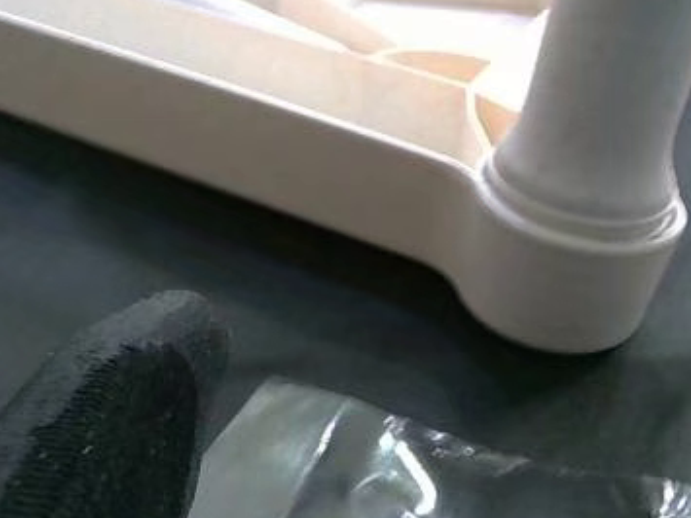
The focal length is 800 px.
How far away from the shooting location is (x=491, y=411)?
0.628 feet

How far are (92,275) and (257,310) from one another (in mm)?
46

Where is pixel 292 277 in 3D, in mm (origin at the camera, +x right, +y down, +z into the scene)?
(-14, 5, 228)

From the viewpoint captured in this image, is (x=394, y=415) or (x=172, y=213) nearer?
(x=394, y=415)

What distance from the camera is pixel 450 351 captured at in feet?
0.68

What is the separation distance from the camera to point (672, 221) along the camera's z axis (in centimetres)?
20.3

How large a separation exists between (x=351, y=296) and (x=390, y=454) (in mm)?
56

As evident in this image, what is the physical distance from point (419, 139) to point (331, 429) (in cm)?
9.3

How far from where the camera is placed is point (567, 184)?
0.648 ft

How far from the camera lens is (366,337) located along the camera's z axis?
0.689 feet

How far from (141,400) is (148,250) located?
16.0 centimetres

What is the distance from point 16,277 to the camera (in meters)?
0.22

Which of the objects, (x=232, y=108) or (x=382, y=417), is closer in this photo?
(x=382, y=417)

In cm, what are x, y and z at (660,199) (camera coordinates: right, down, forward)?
(8.1, -1.5, 19.7)

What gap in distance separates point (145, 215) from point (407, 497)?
0.12 m

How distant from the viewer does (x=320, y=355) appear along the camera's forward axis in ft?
0.67

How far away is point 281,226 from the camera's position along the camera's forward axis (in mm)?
247

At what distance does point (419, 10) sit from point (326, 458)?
0.33 meters

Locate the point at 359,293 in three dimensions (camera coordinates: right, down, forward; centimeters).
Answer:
(0.4, 0.9, 22.5)

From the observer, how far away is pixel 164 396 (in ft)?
0.27

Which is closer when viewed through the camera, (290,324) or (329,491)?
(329,491)
